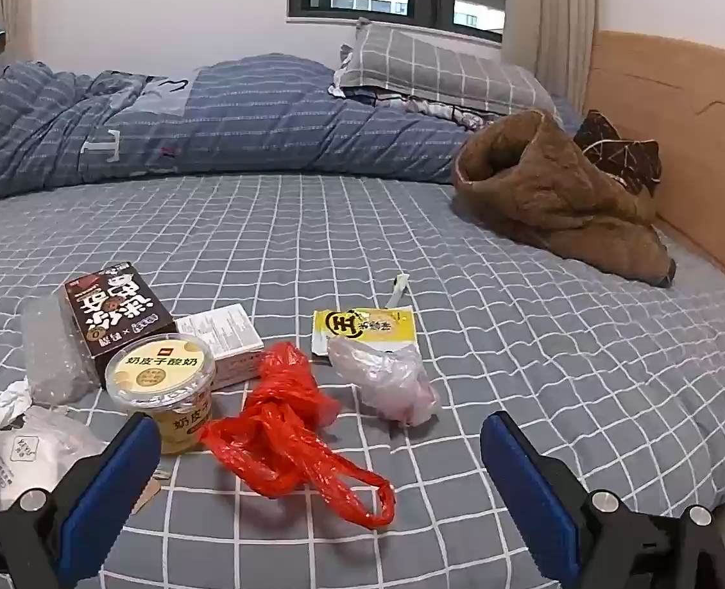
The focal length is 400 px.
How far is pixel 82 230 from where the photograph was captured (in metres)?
0.61

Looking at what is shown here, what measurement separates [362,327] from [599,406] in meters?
0.27

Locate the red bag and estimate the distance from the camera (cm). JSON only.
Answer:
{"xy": [296, 430], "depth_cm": 22.6}

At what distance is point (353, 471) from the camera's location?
0.21 metres

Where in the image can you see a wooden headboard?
[713, 147]

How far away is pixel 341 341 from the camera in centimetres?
30.9

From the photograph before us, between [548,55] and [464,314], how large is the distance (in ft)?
4.09

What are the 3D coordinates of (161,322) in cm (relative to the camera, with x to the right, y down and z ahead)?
(-18.8, 2.5, 33.6)

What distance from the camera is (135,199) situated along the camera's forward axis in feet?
2.50

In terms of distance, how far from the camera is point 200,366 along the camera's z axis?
0.858 ft

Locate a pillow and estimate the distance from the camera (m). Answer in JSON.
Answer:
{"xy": [437, 64], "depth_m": 0.949}

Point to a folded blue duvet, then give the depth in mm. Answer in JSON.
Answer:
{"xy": [219, 115], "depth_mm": 831}

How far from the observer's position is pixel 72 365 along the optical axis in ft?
0.94

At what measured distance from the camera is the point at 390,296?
0.48m

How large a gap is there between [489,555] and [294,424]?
0.17 meters

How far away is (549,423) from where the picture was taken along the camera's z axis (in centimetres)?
32.2

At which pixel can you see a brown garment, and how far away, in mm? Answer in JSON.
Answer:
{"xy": [553, 199], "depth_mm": 621}

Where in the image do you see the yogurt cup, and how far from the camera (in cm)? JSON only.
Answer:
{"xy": [165, 385], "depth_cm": 23.8}

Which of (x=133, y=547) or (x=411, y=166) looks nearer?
(x=133, y=547)

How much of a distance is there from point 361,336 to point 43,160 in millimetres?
998

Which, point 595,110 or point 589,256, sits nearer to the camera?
point 589,256

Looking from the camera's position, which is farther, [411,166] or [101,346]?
[411,166]

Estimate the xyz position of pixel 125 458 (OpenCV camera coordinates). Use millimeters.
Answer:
(-56, 40, 77)
